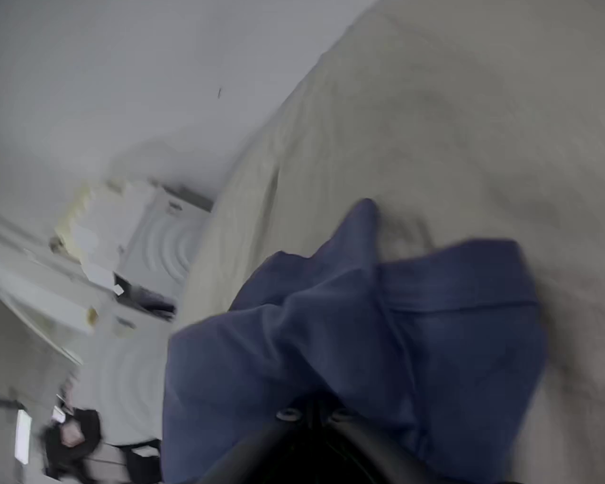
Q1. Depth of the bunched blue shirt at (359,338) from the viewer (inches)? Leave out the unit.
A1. 4.0

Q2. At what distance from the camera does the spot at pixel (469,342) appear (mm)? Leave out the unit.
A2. 73

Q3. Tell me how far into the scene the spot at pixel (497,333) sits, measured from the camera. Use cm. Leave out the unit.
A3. 6.7

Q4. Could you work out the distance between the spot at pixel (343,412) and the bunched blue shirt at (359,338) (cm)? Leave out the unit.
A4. 3.1

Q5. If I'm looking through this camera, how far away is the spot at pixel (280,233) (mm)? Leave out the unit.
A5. 260

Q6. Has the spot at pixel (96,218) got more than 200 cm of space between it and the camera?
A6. nope

